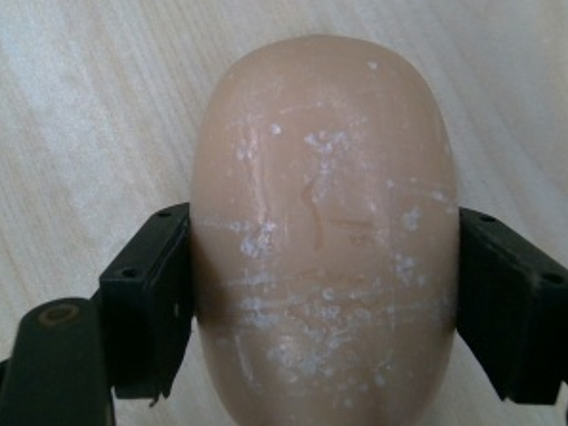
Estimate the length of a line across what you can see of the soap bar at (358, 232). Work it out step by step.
Real size ≈ 5.1 cm
Edges: (192, 232), (458, 232)
Size in pixels = 458 - 192 = 266 px
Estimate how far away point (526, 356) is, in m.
0.068
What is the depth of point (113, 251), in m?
0.118
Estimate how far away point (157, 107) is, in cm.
11.7
